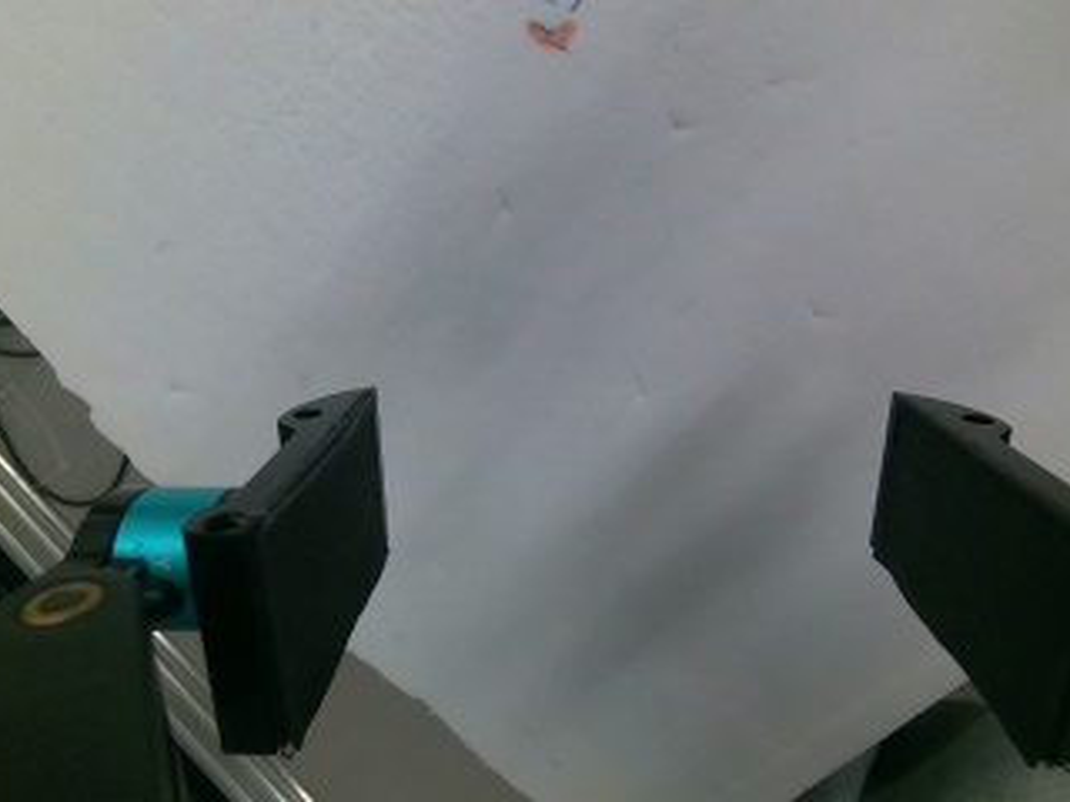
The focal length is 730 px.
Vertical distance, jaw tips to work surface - 3.3cm
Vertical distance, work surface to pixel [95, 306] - 0.0cm
